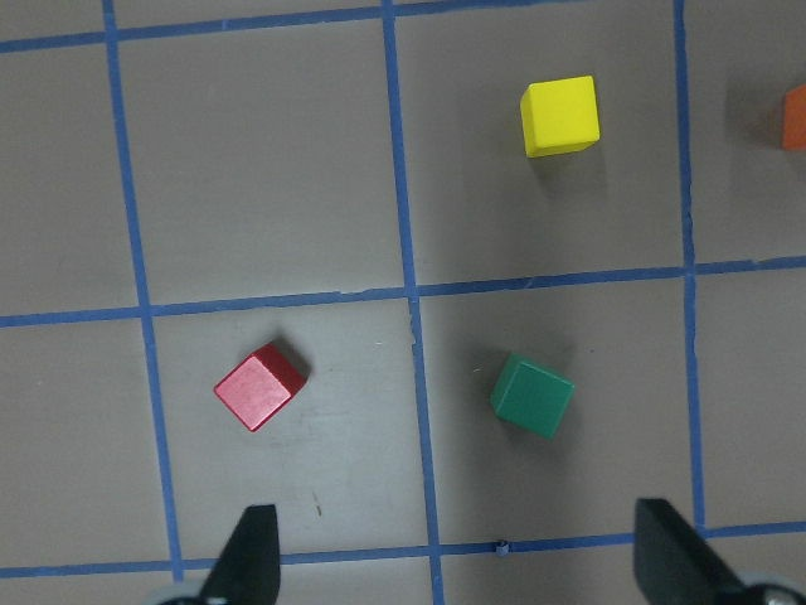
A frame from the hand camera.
claw alignment to the yellow cube at (558,107):
10.2 centimeters to the right, then 17.5 centimeters up
the yellow cube at (558,107) forward offset from the gripper tips along the gripper's axis:
31.0 centimeters
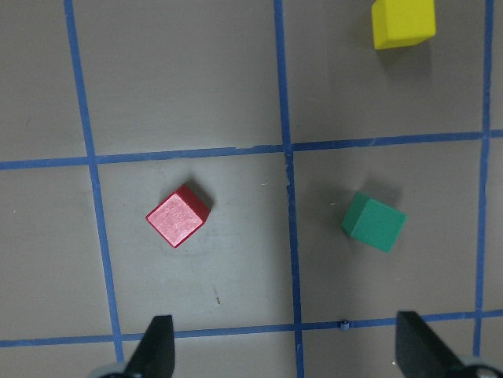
claw alignment to the yellow cube at (402,23):
13.9 centimeters to the right, then 20.3 centimeters up
the red block at (182,213) forward offset from the gripper tips along the gripper's axis:
24.6 centimeters
